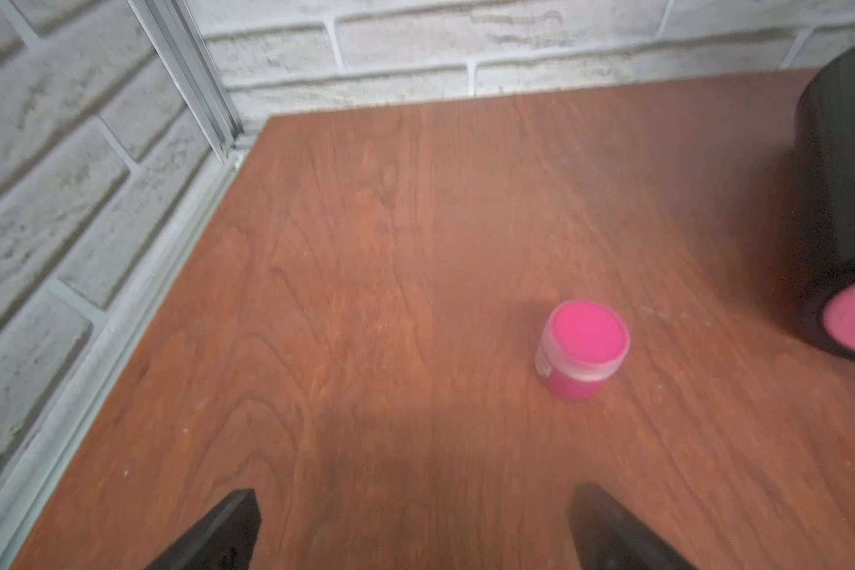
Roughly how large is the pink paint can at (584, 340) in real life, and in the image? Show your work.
Actual size ~ 4.4 cm
Opposite edges: (562, 397), (599, 304)
Apparent size = sqrt((599 - 562)**2 + (397 - 304)**2) = 100 px
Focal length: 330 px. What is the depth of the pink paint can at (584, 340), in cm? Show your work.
Distance from the camera = focal length * actual size / apparent size = 330 * 4.4 / 100 = 14.5 cm
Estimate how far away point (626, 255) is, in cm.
20.6
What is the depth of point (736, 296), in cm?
18.1
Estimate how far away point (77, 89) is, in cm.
24.3
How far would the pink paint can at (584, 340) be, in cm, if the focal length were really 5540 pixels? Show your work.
Distance from the camera = focal length * actual size / apparent size = 5540 * 4.4 / 100 = 243.8 cm
